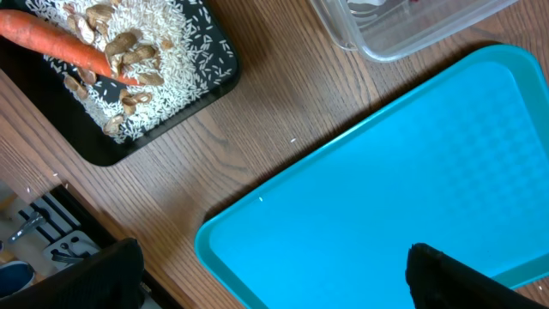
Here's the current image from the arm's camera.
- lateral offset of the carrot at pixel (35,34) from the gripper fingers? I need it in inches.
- It's 8.5in to the left.
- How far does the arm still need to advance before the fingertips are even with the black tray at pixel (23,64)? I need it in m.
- Roughly 0.213m ahead of the tips.
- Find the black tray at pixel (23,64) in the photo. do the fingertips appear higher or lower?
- The fingertips are lower in the photo.
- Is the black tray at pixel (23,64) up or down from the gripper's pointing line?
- Go up.
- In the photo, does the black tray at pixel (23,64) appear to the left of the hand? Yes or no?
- yes
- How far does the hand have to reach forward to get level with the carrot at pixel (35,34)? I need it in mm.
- 198mm more.
